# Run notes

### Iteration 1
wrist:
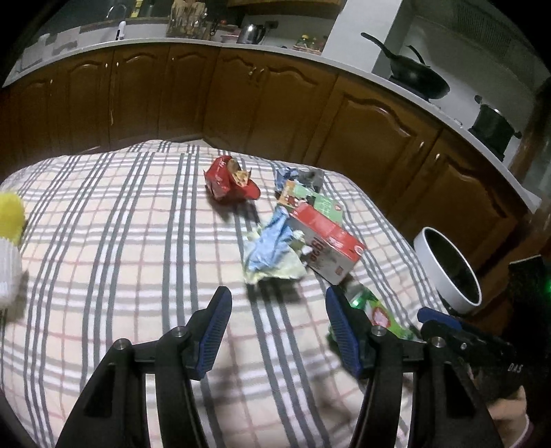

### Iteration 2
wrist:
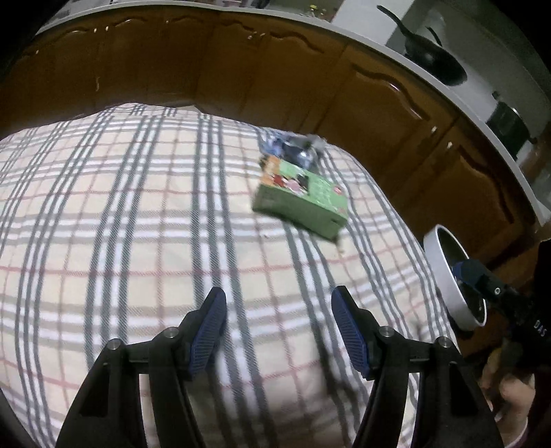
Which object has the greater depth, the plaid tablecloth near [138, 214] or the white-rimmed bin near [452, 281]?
white-rimmed bin
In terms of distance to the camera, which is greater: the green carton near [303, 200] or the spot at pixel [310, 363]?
green carton near [303, 200]
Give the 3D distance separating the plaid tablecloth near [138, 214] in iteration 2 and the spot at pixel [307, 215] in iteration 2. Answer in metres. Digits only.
0.145
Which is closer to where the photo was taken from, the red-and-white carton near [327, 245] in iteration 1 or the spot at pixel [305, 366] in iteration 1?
spot at pixel [305, 366] in iteration 1
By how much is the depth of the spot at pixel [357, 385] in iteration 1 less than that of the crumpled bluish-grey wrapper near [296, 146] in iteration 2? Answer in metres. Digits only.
0.069
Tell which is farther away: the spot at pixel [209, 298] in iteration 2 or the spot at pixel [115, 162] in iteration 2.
spot at pixel [115, 162] in iteration 2
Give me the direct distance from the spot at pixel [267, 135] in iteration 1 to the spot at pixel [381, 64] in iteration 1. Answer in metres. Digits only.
0.722
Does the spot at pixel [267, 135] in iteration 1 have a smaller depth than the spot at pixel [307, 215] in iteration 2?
No.
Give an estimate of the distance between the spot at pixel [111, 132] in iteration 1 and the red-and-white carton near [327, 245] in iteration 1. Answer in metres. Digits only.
1.257
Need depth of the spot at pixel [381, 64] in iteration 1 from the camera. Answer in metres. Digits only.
0.743
